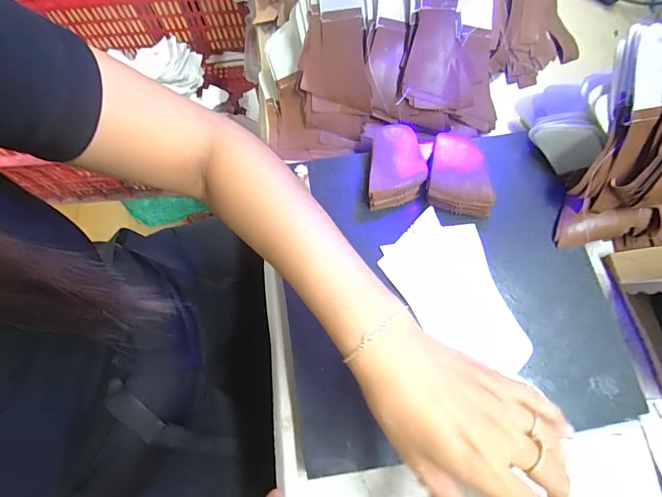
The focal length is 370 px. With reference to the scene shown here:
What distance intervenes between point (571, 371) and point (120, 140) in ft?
1.333

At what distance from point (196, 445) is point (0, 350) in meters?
0.302

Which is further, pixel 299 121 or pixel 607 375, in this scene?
pixel 299 121

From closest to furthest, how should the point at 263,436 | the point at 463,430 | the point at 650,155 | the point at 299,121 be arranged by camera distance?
the point at 463,430, the point at 650,155, the point at 299,121, the point at 263,436

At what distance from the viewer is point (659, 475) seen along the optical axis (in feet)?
1.065

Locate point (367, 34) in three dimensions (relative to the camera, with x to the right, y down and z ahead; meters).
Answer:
(0.038, -0.223, 0.383)

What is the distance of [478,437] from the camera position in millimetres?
199

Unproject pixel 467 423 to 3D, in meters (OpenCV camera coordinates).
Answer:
(0.075, 0.096, 0.202)

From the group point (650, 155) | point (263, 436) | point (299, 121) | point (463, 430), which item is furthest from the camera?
point (263, 436)

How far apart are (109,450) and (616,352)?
1.611 feet

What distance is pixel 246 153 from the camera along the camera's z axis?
0.272m

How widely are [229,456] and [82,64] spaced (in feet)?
1.482

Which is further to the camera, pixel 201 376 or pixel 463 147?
pixel 201 376

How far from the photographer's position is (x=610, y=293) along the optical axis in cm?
37.4

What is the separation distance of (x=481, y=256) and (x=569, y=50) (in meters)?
0.321

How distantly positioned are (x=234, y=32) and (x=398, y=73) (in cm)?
67.4

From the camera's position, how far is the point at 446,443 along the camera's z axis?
0.651ft

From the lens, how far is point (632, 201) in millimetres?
344

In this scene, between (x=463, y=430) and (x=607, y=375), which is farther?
(x=607, y=375)

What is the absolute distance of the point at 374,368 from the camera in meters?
0.215

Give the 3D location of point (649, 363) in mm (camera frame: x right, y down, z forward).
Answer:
(306, 110, 351)

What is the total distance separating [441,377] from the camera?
21.3 centimetres

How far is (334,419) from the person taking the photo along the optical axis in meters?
0.321
